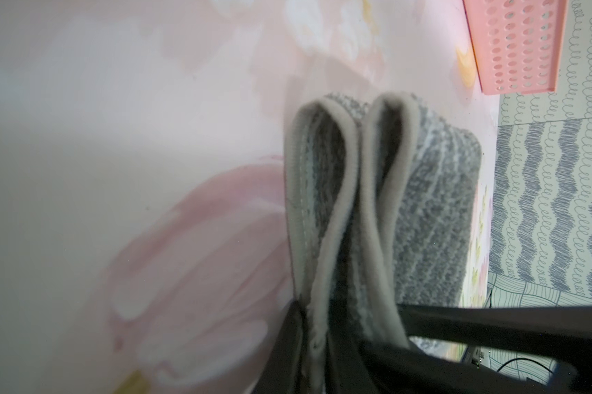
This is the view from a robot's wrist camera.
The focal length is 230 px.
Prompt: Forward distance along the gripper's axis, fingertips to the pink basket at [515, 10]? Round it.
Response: Approximately 24cm.

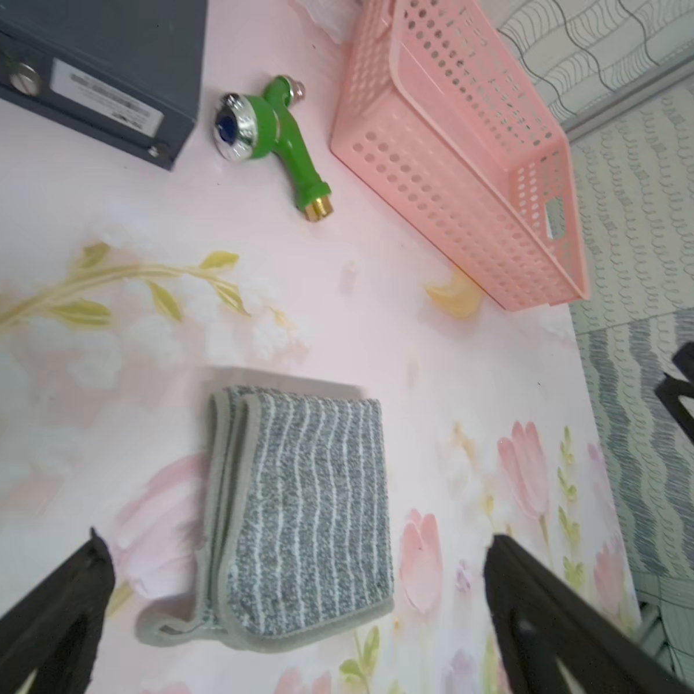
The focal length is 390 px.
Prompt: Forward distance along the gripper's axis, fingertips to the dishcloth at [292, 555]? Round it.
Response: Approximately 8cm.

